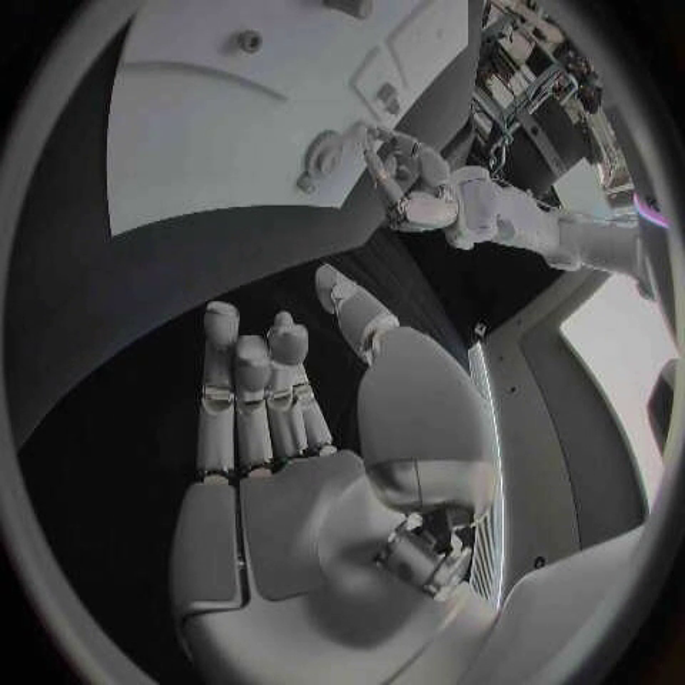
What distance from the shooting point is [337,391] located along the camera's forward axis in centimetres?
80.5

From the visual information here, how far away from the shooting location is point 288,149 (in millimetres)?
175

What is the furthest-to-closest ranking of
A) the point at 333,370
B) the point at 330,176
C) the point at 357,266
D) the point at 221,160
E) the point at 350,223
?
the point at 357,266 → the point at 333,370 → the point at 350,223 → the point at 330,176 → the point at 221,160

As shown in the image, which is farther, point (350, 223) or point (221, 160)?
point (350, 223)

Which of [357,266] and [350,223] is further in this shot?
[357,266]

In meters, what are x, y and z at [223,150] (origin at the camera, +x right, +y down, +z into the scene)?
(-0.102, -0.137, 0.121)

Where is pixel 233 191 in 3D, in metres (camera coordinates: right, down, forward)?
(-0.113, -0.131, 0.167)

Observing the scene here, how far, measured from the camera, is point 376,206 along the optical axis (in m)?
0.54

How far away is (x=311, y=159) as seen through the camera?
0.20m

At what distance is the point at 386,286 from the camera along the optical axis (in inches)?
81.79

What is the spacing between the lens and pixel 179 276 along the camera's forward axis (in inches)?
7.42

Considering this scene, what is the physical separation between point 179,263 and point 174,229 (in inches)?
1.76

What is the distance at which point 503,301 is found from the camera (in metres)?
2.03

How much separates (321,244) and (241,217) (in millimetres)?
293

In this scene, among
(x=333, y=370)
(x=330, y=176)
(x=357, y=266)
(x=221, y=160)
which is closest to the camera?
(x=221, y=160)

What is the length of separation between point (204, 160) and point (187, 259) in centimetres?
10.7

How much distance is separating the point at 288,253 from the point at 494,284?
9.449ft

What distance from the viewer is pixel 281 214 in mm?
273

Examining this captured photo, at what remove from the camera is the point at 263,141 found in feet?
0.48

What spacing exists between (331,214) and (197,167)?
0.32m

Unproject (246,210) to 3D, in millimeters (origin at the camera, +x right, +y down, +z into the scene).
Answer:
(-117, -135, 210)

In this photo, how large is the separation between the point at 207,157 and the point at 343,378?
795 millimetres
